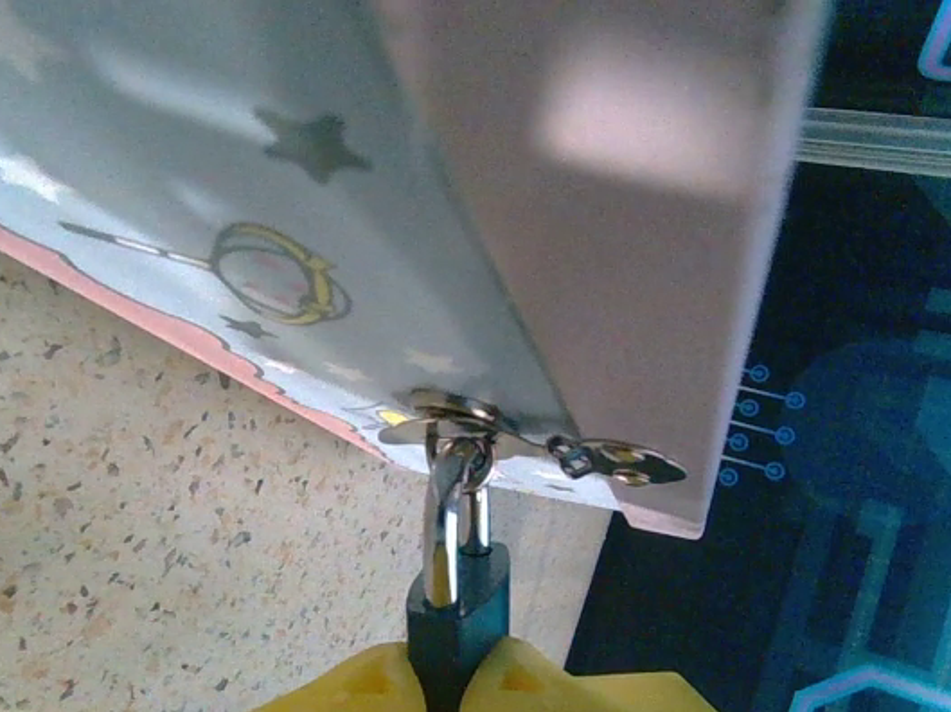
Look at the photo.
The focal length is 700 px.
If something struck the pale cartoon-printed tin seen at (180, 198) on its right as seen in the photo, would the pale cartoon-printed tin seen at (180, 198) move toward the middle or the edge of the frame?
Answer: the edge
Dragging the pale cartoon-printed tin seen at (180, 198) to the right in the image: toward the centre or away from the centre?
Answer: toward the centre
